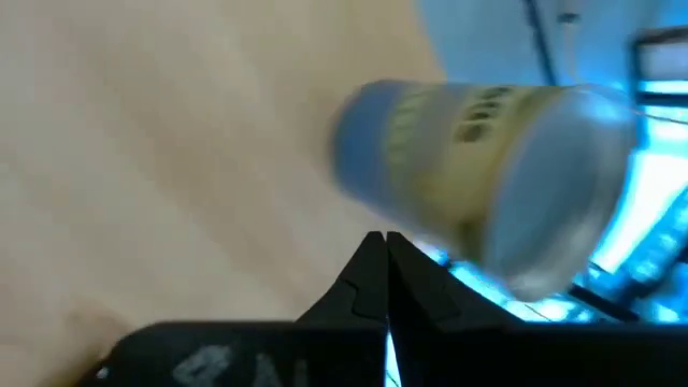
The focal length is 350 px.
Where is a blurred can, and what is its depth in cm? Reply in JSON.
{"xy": [484, 173], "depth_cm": 10.2}
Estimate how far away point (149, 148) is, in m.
0.13
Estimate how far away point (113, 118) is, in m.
0.12
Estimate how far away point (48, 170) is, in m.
0.12
